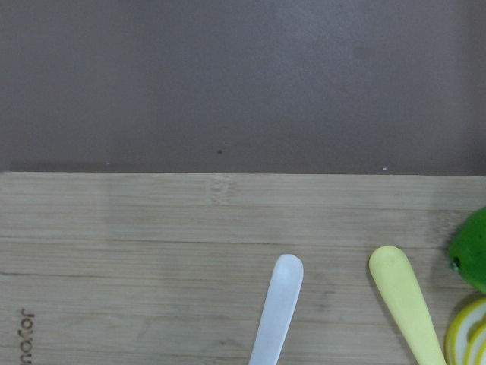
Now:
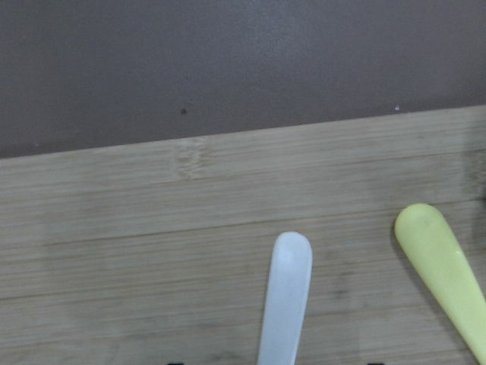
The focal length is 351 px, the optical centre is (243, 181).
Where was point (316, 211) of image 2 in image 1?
[310, 241]
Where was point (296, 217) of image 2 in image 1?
[295, 244]
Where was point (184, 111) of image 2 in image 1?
[219, 151]
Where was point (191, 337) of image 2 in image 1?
[205, 324]
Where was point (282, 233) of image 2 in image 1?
[283, 254]
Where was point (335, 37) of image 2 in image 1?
[342, 109]
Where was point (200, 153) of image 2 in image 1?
[228, 186]
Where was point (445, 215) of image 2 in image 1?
[410, 257]
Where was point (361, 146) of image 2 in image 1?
[351, 196]
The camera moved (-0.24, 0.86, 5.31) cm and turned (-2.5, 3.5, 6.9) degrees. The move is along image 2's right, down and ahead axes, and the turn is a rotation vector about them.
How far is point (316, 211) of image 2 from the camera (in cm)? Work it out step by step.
Match in image 1: (310, 241)
Lens distortion: small
Without the rotation = (310, 241) rotated by (2.5, -3.5, -6.9) degrees = (293, 218)
Disparity in x = 293 − 316 = -23 px
Pixels from centre = 293 − 243 = 50 px
Depth = (focal length × move right − pixels from centre × move ahead) ÷ disparity = (351 × (-0.24) − 50 × 5.31) ÷ (-23) = (-84.24 − 265.5) ÷ (-23) = -349.74 ÷ (-23) = 15.2 cm
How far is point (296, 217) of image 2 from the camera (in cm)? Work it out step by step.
Match in image 1: (295, 244)
Lens distortion: small
Without the rotation = (295, 244) rotated by (2.5, -3.5, -6.9) degrees = (279, 223)
Disparity in x = 279 − 296 = -17 px
Pixels from centre = 279 − 243 = 36 px
Depth = (focal length × move right − pixels from centre × move ahead) ÷ disparity = (351 × (-0.24) − 36 × 5.31) ÷ (-17) = (-84.24 − 191.16) ÷ (-17) = -275.4 ÷ (-17) = 16.2 cm
